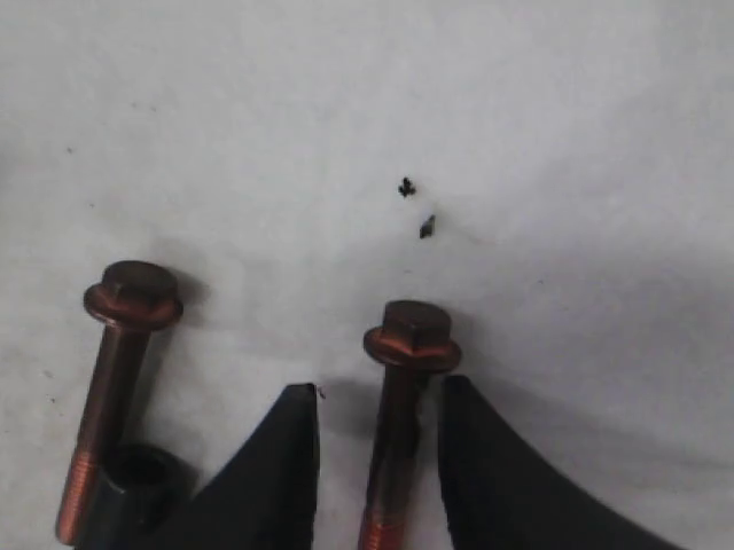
How far does the camera sit from the spot at pixel (118, 370)?
Answer:
It's 123mm away.
How far does the camera sit from the bolt at (411, 335)?
Answer:
It's 110mm away.
How far does the camera sit from the spot at pixel (195, 300)?
Answer:
It's 128mm away.
How far does the camera sit from the spot at pixel (351, 456)?
Answer:
It's 129mm away.
How far does the camera sit from the spot at pixel (268, 59)?
Answer:
It's 118mm away.
How far does the camera sit from the spot at pixel (718, 346)?
Answer:
It's 113mm away.
Looking at this photo, what's the depth of the spot at pixel (156, 484)?
Answer:
Looks like 126mm.
The bolt at (411, 335) is how far from the spot at pixel (156, 484)?
Answer:
68mm
